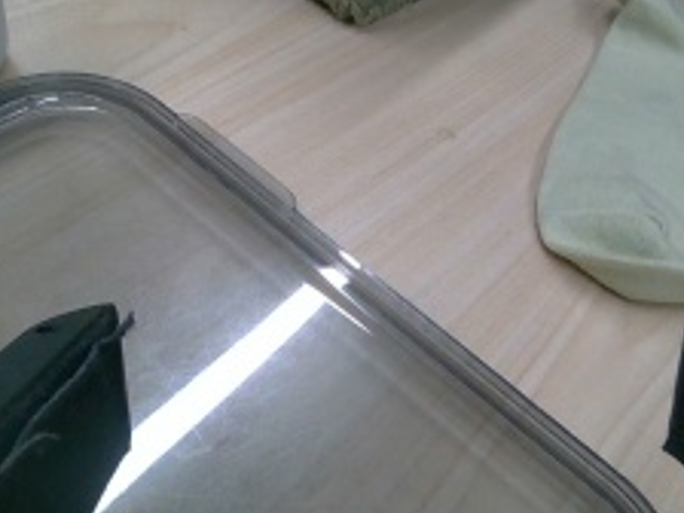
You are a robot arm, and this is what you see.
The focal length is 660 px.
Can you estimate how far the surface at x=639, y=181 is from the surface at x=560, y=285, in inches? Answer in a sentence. The vector from the surface at x=560, y=285 to the surface at x=639, y=181 has a length of 2.3in.
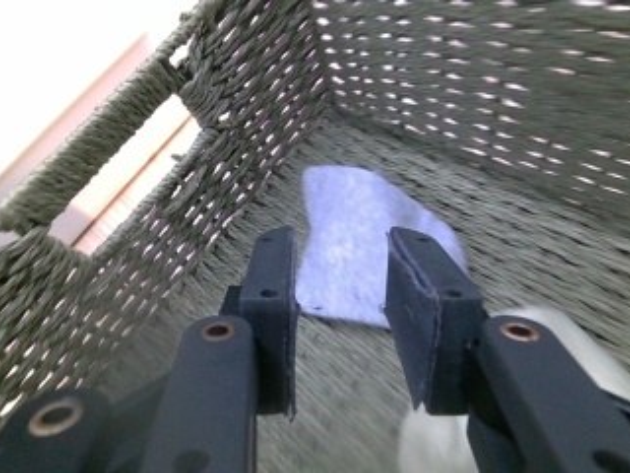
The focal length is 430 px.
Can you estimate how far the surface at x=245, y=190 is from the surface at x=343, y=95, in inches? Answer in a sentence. The vector from the surface at x=343, y=95 to the surface at x=245, y=190 has a length of 3.4in.
